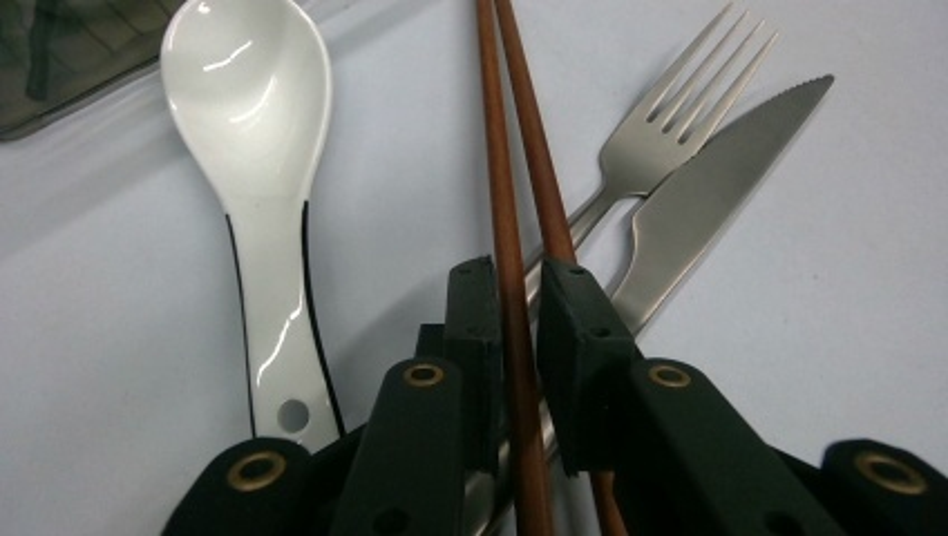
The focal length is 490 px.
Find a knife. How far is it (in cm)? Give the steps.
Position in the image: (680, 217)
Edges: (684, 164), (737, 209)
Size in the image = sqrt((737 - 684)^2 + (209 - 164)^2) = 70 px
Physical size ≈ 2.0 cm
Depth = focal length * physical size / size in the image = 490 * 2.0 / 70 = 14.0 cm
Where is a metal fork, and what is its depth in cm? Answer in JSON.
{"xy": [662, 132], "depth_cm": 14.8}
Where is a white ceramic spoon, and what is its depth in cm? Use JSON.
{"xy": [244, 59], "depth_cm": 13.0}
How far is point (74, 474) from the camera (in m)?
0.098
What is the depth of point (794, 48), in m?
0.172
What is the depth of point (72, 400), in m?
0.104
